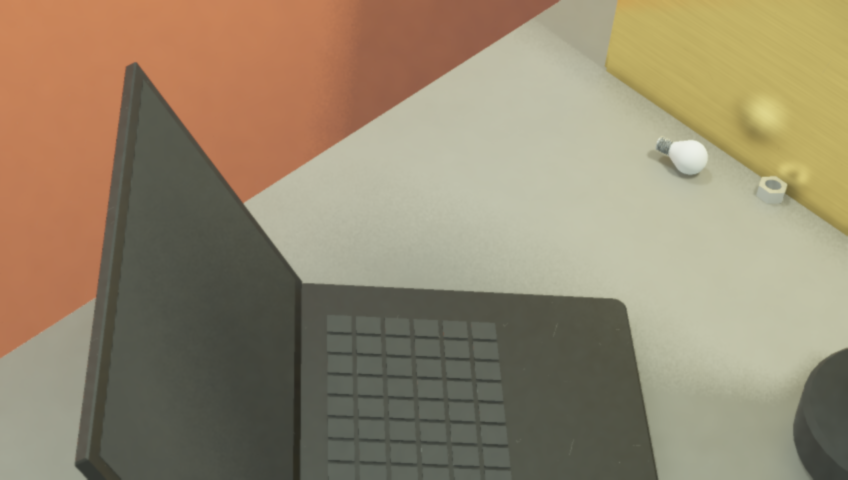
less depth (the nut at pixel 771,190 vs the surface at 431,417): the surface at 431,417
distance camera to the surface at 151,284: 107 centimetres
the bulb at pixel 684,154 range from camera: 143 centimetres
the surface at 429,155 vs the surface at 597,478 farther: the surface at 429,155
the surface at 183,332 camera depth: 108 centimetres
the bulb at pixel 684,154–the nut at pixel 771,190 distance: 7 centimetres
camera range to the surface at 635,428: 122 centimetres
